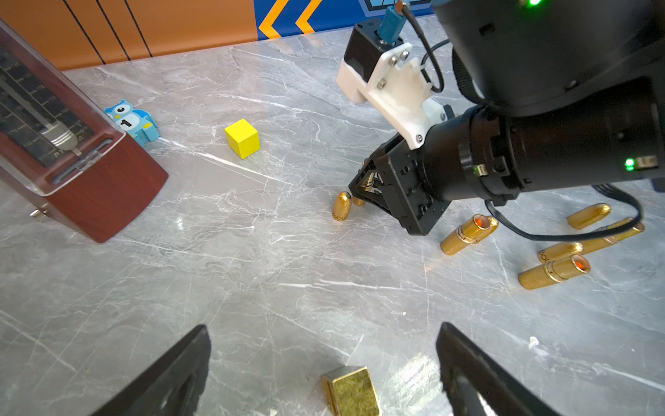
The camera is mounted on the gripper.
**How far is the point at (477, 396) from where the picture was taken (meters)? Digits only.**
0.081

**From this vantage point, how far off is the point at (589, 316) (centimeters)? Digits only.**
24.4

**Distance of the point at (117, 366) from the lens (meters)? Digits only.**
0.184

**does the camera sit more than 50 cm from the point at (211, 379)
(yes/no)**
No.

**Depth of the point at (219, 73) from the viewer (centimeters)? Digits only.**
39.3

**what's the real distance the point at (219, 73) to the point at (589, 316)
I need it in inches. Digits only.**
22.6

